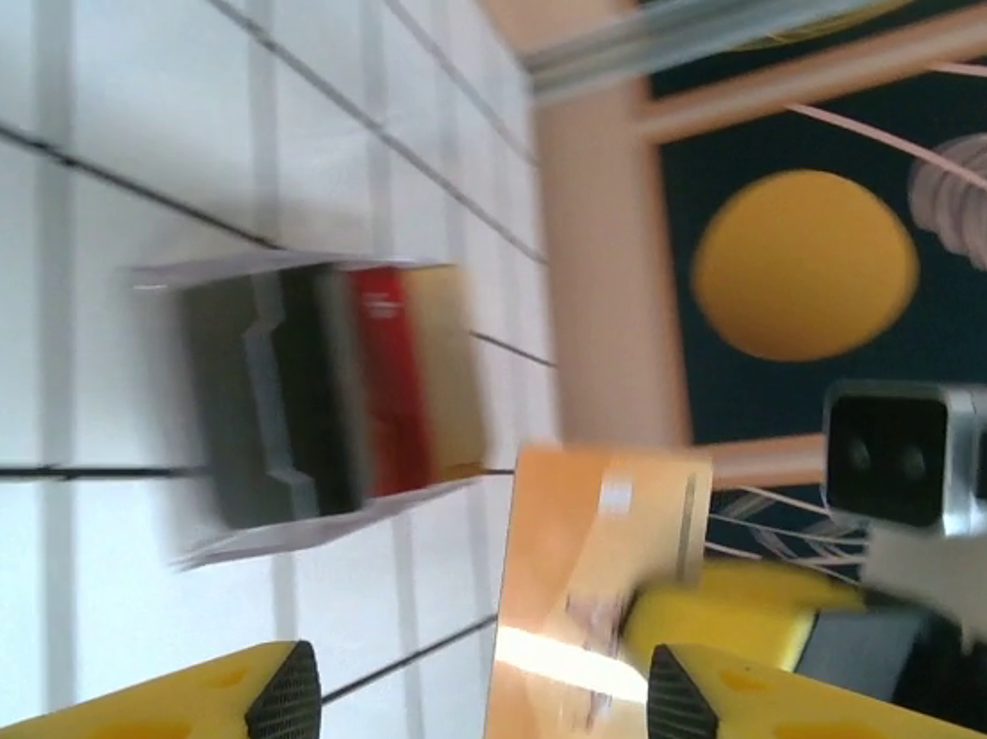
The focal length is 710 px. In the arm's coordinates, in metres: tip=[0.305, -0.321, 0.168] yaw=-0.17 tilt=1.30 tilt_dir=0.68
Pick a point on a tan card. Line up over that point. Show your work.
Tan card: pixel (593, 593)
Spot straight below the gripper: left of the image
Error right in the image ≈ 0.075 m
Error up in the image ≈ 0.018 m
Image right, in the arm's axes = (cos(yaw), sin(yaw)) = (cos(-0.17), sin(-0.17)) = (0.986, -0.169)
Image up, in the arm's axes = (-sin(yaw), cos(yaw)) = (0.169, 0.986)
Move = error right × image right + error up × image up = 0.075 × (0.986, -0.169) + 0.018 × (0.169, 0.986) = (0.077, 0.005) m
Target = tip + move = (0.305, -0.321) + (0.077, 0.005) = (0.382, -0.316) m
Length of the move = √(0.077² + 0.005²) = 0.077 m
Lined up to begin with (within 0.02 m)? 0.077 ≥ 0.02, so no
